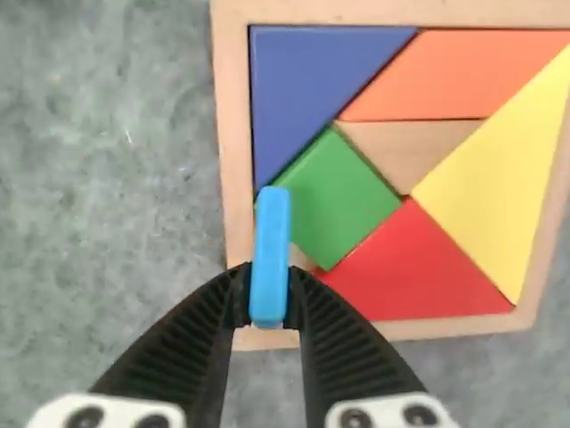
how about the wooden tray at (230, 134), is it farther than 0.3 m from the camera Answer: No.
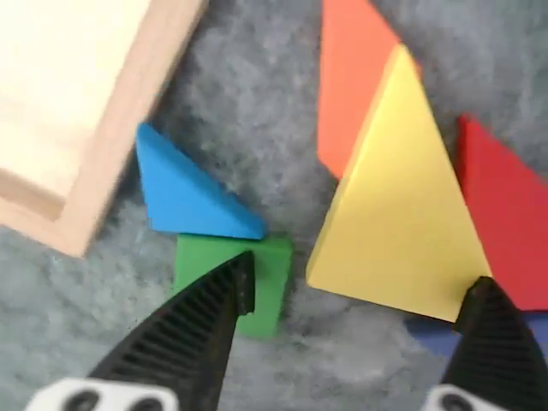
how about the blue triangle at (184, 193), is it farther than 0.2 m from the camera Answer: No.
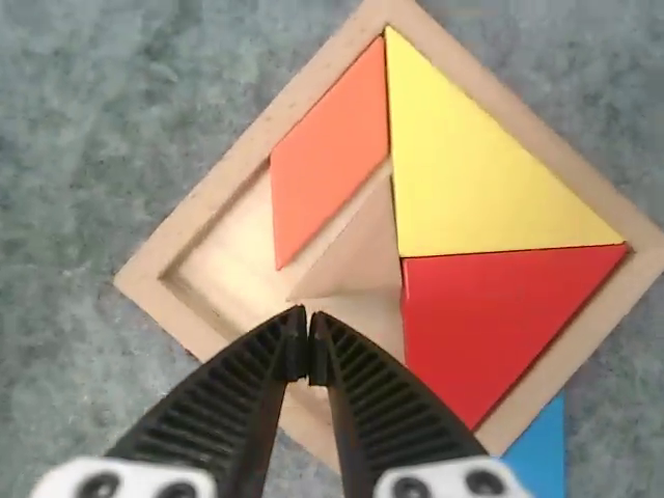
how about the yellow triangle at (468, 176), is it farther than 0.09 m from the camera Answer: Yes.
